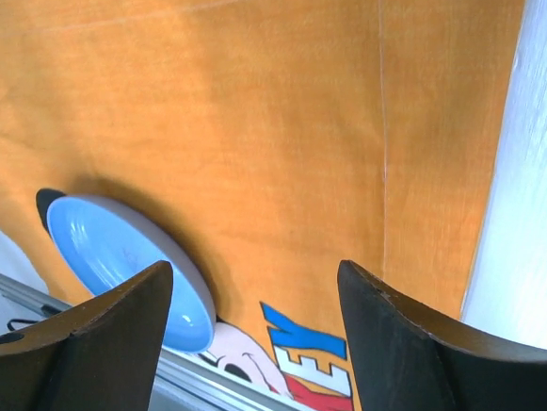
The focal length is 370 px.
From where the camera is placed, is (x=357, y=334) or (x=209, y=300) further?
(x=209, y=300)

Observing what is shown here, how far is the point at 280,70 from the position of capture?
0.585 ft

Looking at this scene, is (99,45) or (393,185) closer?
(393,185)

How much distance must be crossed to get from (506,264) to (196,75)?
18.7cm

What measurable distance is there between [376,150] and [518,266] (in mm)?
89

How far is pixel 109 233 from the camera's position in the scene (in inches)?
13.75

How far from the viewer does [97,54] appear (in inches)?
9.02

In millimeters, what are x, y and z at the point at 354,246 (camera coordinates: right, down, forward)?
(48, 24, 220)

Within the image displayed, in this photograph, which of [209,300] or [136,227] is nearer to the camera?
[136,227]

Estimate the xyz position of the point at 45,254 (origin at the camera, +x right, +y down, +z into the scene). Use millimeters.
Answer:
(-309, 66, 486)

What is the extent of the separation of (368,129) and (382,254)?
7.6 cm

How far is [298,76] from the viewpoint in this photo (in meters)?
0.176

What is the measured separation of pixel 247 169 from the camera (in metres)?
0.225

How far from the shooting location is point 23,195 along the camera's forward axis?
0.410 metres

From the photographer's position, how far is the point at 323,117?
0.182m

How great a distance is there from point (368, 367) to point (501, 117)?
109 millimetres

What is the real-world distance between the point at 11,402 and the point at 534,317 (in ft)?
0.735

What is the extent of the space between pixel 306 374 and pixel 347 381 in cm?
4.3

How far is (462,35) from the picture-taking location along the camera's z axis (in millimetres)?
137

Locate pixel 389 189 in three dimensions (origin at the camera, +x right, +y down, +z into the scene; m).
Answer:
(0.058, -0.008, 0.187)

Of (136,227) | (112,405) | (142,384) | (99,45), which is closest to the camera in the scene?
(112,405)

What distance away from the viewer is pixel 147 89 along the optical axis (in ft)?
0.742

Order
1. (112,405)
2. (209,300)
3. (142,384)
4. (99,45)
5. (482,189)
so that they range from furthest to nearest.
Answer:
(209,300) > (99,45) > (482,189) > (142,384) > (112,405)
